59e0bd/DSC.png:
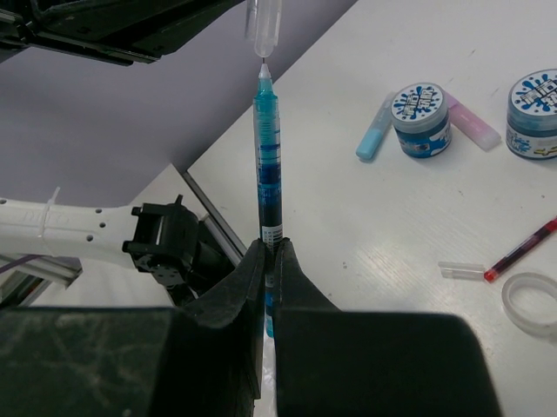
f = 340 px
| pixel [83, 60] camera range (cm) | 52.8 |
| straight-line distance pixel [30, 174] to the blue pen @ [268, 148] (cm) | 61.6 |
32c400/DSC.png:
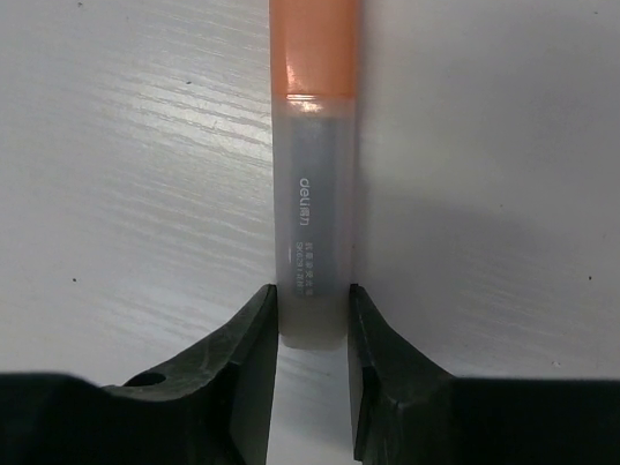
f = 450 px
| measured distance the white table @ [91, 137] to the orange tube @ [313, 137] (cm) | 7.4 |
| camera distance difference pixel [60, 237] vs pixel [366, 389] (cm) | 9.1 |
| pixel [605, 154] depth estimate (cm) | 12.5 |
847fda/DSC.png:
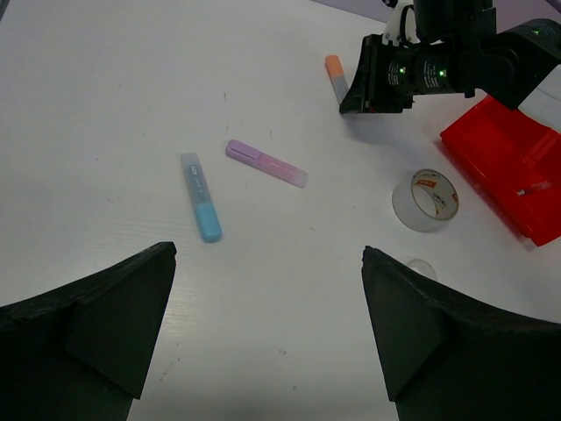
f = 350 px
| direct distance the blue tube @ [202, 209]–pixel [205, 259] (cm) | 6.0 |
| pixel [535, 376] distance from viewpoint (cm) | 5.2 |
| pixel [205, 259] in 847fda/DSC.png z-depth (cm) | 40.9 |
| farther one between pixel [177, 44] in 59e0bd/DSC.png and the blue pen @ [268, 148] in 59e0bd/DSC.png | pixel [177, 44] in 59e0bd/DSC.png |
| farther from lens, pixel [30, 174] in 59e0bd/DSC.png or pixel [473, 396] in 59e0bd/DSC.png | pixel [30, 174] in 59e0bd/DSC.png |
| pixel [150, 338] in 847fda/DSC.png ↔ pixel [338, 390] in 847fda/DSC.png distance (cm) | 33.9 |
